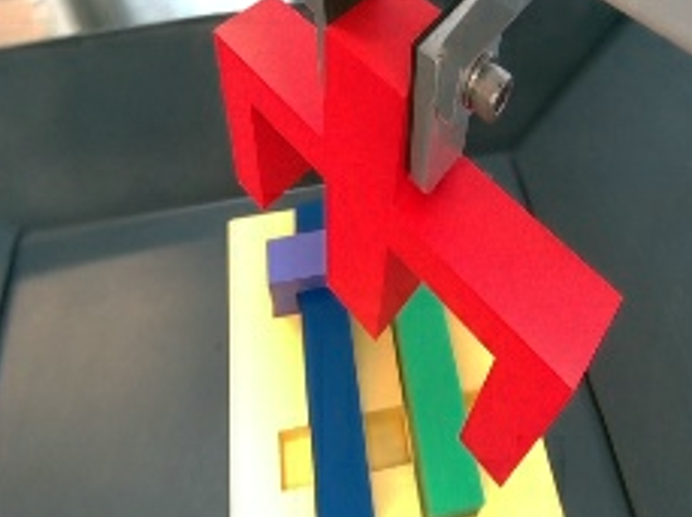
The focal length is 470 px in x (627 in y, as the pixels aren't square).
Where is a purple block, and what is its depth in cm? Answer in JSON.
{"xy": [294, 264], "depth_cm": 36.4}
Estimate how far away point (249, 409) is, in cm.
35.8
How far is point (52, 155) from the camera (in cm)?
43.8
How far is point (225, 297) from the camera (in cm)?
45.7
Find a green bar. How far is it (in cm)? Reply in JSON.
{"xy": [448, 476], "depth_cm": 31.2}
